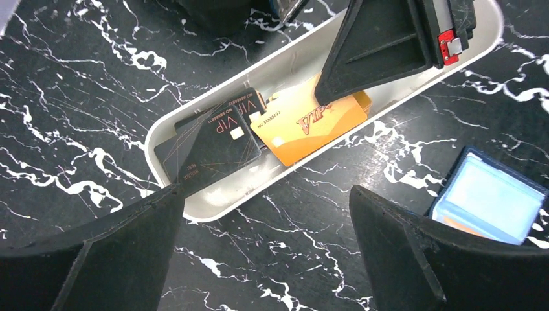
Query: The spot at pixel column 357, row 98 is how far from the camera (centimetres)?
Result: 24.3 centimetres
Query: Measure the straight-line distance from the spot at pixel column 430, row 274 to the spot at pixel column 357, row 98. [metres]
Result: 0.190 metres
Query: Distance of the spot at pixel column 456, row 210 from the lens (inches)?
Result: 12.1 inches
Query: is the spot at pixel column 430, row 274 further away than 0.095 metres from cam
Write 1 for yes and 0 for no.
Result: 0
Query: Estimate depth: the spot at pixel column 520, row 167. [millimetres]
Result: 318 millimetres
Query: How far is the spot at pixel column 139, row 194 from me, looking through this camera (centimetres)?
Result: 32.7 centimetres
